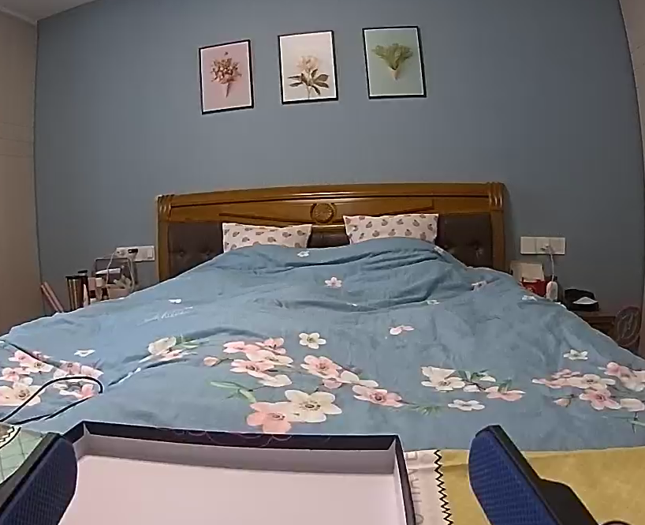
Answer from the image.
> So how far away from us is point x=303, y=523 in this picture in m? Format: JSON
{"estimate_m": 0.31}
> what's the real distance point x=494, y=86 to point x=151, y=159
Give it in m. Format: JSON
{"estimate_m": 1.93}
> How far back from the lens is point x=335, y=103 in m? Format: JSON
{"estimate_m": 2.45}
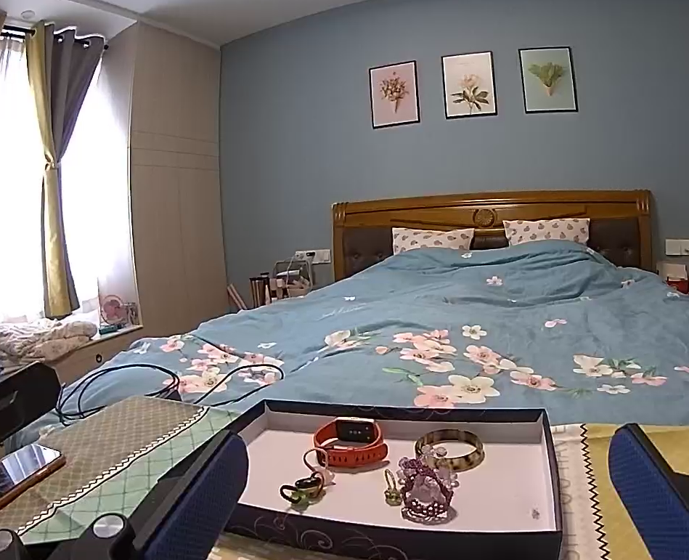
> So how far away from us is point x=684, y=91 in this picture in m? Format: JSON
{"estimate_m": 1.78}
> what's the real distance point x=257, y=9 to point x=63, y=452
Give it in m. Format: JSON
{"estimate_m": 2.95}
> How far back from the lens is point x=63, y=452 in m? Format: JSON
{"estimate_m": 0.42}
